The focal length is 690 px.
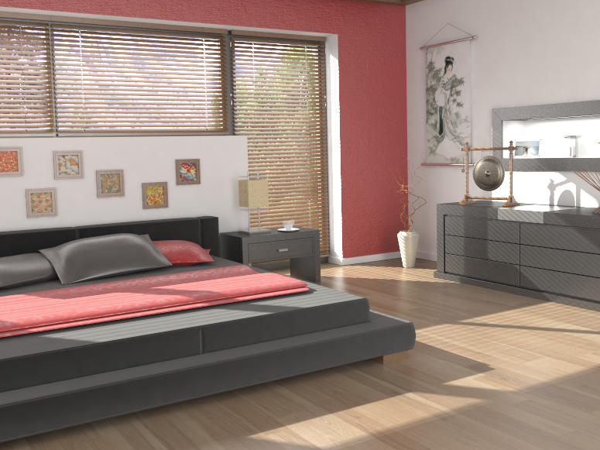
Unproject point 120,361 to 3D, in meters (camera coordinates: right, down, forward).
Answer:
(-0.74, 0.56, 2.85)

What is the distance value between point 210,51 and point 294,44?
836mm

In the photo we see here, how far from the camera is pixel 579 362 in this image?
3.36 metres

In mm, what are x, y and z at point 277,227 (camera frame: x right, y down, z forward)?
(-202, 20, 6173)

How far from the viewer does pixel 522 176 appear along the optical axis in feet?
18.1

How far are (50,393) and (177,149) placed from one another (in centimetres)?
300

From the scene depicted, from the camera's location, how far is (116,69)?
537cm

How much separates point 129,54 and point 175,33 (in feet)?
1.43

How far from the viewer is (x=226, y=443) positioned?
8.36 feet

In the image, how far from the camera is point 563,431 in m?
2.57

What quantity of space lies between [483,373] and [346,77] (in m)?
3.64

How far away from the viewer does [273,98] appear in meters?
6.03

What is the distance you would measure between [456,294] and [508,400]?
2098 mm

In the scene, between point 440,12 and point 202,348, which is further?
point 440,12

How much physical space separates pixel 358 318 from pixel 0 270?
211cm

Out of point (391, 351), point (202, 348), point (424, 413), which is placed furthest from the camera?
point (391, 351)

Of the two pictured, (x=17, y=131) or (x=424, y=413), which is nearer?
(x=424, y=413)

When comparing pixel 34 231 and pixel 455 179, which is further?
pixel 455 179

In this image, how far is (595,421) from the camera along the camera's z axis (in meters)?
2.65

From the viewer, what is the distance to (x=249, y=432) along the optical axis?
2642 mm

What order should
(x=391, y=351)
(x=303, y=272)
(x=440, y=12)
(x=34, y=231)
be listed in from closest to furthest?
(x=391, y=351)
(x=34, y=231)
(x=303, y=272)
(x=440, y=12)

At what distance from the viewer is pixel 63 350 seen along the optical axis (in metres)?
2.73

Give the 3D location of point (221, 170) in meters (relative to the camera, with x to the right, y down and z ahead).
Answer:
(-0.63, -0.44, 5.54)
